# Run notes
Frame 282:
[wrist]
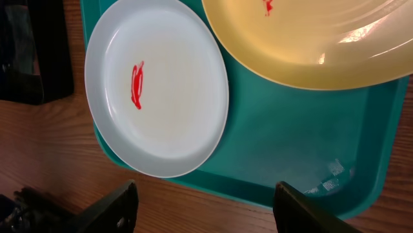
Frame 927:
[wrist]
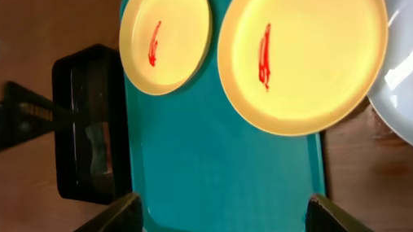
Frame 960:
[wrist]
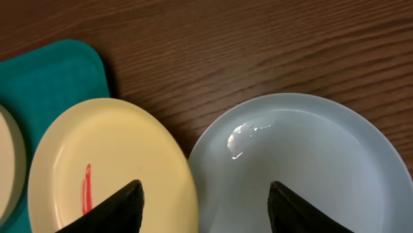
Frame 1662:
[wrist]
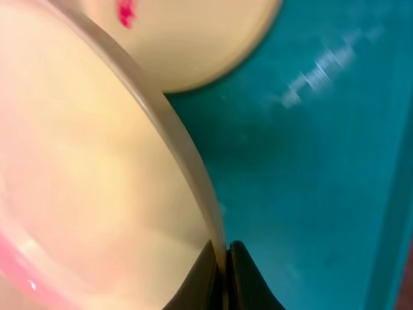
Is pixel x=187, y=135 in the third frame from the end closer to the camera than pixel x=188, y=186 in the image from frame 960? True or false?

false

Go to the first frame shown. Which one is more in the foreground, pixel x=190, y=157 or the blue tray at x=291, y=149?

the blue tray at x=291, y=149

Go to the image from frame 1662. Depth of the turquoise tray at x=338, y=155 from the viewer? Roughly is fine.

21 centimetres

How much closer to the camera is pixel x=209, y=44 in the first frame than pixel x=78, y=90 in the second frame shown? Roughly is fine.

37 centimetres

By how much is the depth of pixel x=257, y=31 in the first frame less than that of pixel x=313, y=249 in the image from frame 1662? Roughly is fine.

6 centimetres

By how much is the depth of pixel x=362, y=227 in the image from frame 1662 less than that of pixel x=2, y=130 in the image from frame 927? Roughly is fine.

6 centimetres

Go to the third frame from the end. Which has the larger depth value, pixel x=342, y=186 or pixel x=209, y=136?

pixel x=209, y=136

